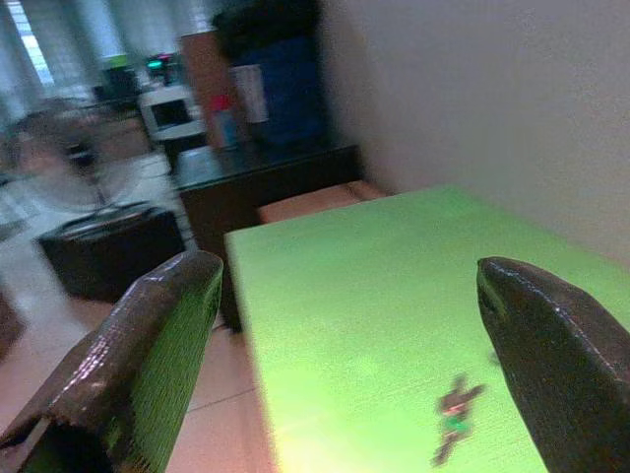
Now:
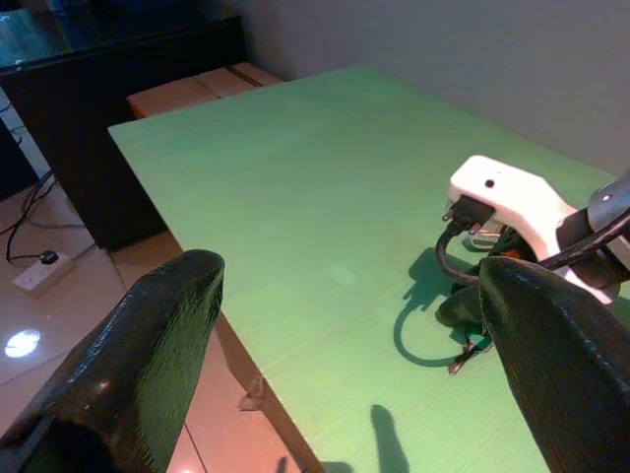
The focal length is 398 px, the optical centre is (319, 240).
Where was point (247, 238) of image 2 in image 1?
[300, 326]
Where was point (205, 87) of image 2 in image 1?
[322, 200]
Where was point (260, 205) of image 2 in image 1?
[320, 300]
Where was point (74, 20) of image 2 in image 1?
[237, 151]
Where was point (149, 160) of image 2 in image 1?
[251, 258]
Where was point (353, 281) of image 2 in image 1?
[373, 373]
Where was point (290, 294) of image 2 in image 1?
[318, 375]
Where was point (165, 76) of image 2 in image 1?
[293, 191]
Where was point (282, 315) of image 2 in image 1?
[305, 391]
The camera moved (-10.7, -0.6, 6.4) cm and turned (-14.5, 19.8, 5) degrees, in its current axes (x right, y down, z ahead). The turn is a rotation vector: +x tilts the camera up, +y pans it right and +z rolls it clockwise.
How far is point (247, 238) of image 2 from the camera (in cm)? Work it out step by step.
Match in image 1: (300, 326)
Lens distortion: small
With the camera's turn undone = (300, 326) rotated by (14.5, -19.8, -5) degrees = (159, 233)
Disparity in x = 159 - 247 = -88 px
Pixels from centre = 159 - 319 = -160 px
Depth = (focal length * move right - pixels from centre * move ahead) / disparity = (398 * (-10.7) - (-160) * 6.4) / (-88) = (-4258.6 - (-1024)) / (-88) = -3234.6 / (-88) = 36.8 cm
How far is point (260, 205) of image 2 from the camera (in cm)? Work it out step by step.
Match in image 1: (320, 300)
Lens distortion: small
With the camera's turn undone = (320, 300) rotated by (14.5, -19.8, -5) degrees = (178, 204)
Disparity in x = 178 - 260 = -82 px
Pixels from centre = 178 - 319 = -141 px
Depth = (focal length * move right - pixels from centre * move ahead) / disparity = (398 * (-10.7) - (-141) * 6.4) / (-82) = (-4258.6 - (-902.4)) / (-82) = -3356.2 / (-82) = 40.9 cm
